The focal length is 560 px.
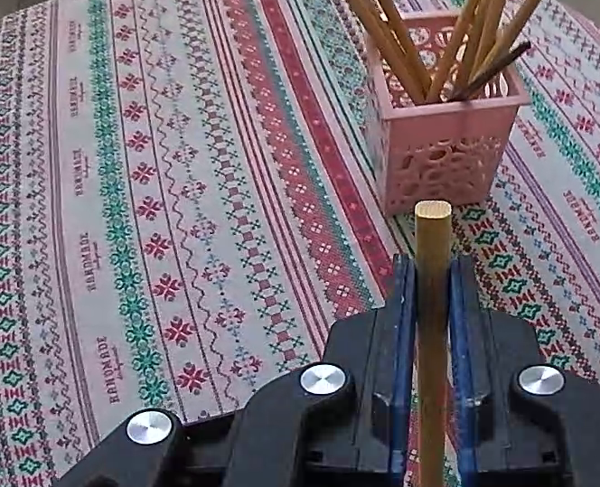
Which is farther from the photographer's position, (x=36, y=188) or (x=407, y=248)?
(x=36, y=188)

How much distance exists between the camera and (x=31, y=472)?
28.4 cm

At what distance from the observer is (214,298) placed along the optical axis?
0.329 m

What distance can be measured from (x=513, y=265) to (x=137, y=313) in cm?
23.0

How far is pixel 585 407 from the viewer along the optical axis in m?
0.073

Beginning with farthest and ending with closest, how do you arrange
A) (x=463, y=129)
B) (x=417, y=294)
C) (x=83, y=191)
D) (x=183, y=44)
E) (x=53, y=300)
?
1. (x=183, y=44)
2. (x=83, y=191)
3. (x=53, y=300)
4. (x=463, y=129)
5. (x=417, y=294)

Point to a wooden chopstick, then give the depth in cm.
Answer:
(434, 359), 13.3 cm

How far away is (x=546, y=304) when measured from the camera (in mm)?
310

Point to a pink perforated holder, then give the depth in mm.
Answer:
(444,138), 276 mm

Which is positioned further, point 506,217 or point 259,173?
point 259,173

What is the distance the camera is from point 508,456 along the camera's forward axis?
0.236 feet

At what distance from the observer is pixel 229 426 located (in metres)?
0.087

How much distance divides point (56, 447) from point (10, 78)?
11.92 inches

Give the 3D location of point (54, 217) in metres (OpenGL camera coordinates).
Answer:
(-0.171, 0.011, -0.361)

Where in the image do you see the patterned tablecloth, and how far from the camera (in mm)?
(147,178), 370 mm

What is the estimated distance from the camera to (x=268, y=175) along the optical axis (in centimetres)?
36.6

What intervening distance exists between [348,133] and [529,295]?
0.163 meters

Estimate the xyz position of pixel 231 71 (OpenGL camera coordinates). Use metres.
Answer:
(-0.055, 0.127, -0.408)

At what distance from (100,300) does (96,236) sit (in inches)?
1.76

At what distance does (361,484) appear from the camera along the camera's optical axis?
76mm
